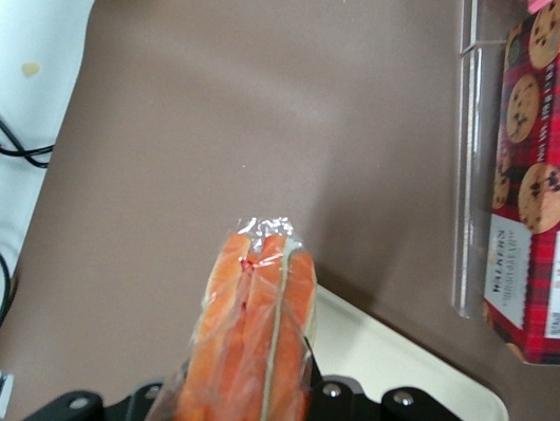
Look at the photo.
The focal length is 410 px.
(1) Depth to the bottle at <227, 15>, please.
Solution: I can't answer that: there isn't a bottle in the photo.
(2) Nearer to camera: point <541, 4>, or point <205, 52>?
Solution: When point <541, 4> and point <205, 52> are compared by distance to the camera, the closer is point <541, 4>.
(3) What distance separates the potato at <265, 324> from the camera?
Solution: I can't see the potato here.
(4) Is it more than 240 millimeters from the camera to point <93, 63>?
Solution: Yep.
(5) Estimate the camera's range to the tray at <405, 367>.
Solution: The photo places the tray at <405, 367> at a depth of 396 millimeters.
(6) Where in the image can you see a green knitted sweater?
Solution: I can't find the green knitted sweater in this picture.
